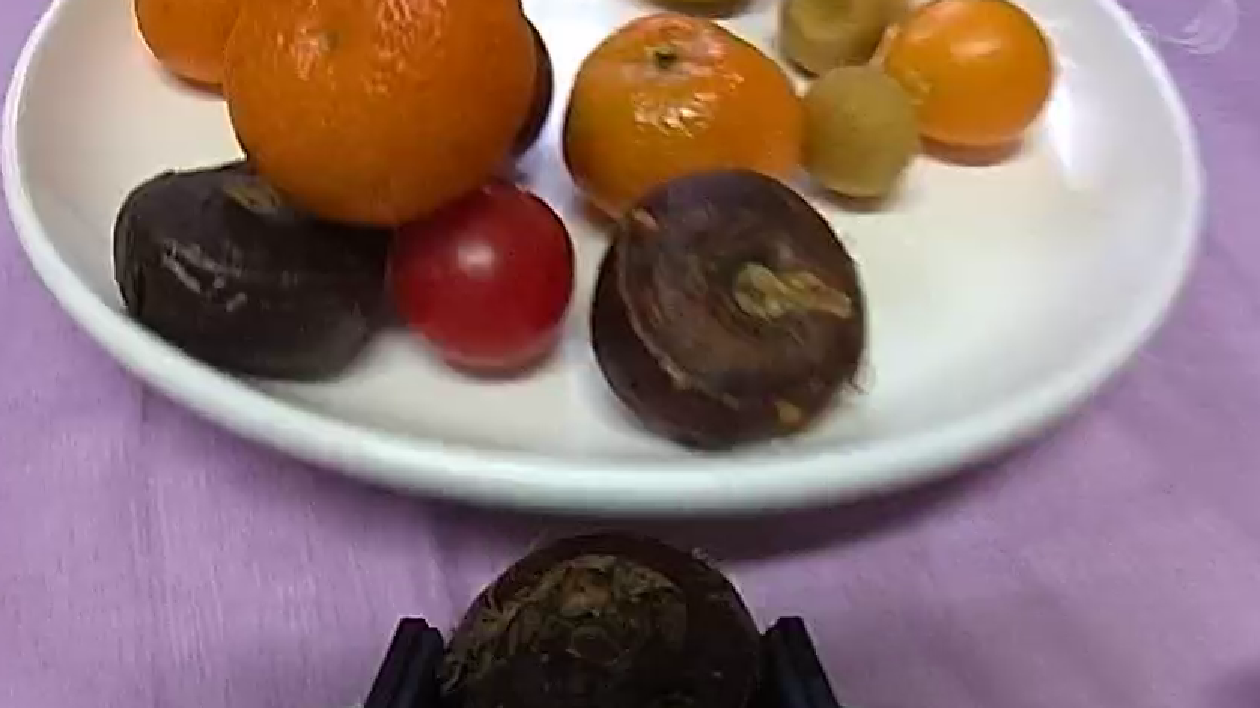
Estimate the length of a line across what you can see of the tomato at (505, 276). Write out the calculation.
Real size ~ 2.7 cm
Opposite edges: (408, 325), (571, 243)
Size in the image = sqrt((571 - 408)**2 + (325 - 243)**2) = 182 px
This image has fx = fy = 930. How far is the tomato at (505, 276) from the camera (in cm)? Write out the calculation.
Distance = focal length * real size / size in the image = 930 * 2.7 / 182 = 13.8 cm
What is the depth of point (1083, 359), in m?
0.115
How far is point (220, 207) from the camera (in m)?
0.119
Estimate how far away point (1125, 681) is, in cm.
13.2
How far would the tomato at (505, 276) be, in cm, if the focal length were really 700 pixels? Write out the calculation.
Distance = focal length * real size / size in the image = 700 * 2.7 / 182 = 10.4 cm
